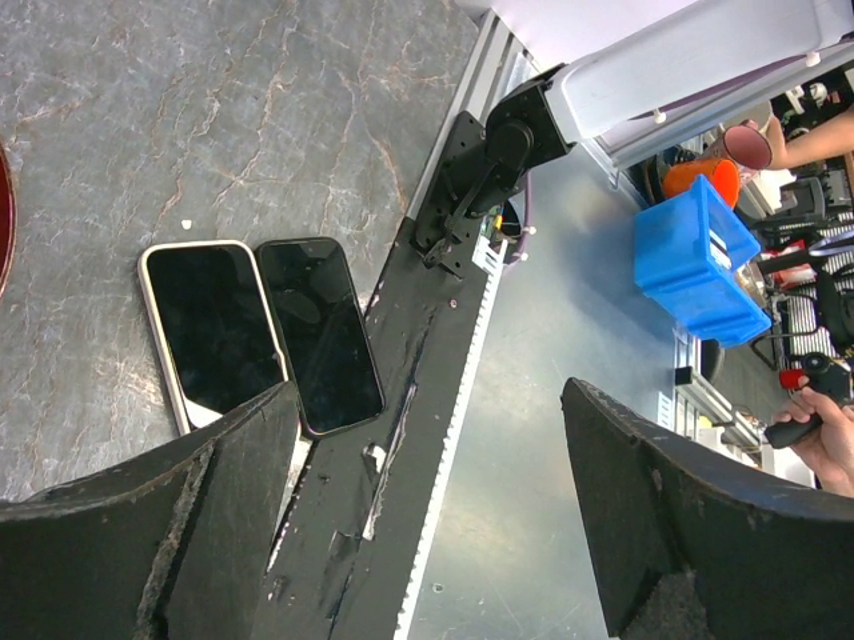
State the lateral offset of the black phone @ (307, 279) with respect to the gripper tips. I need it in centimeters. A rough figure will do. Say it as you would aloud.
left by nine centimetres

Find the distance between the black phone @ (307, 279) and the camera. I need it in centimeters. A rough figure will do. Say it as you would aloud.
forty centimetres

